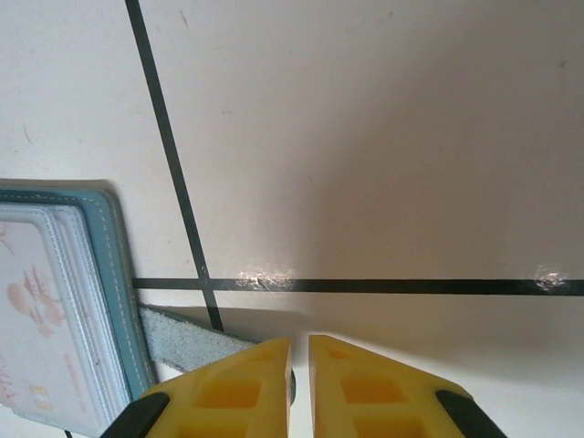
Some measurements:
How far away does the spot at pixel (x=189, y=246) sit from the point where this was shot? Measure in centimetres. 10.7
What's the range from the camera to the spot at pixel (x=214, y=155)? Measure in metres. 0.094
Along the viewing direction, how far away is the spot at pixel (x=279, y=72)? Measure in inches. 3.2
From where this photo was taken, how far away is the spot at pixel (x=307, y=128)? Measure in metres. 0.084
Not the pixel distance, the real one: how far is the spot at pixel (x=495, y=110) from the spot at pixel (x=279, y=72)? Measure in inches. 1.8
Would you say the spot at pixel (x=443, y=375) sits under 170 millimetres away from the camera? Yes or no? yes
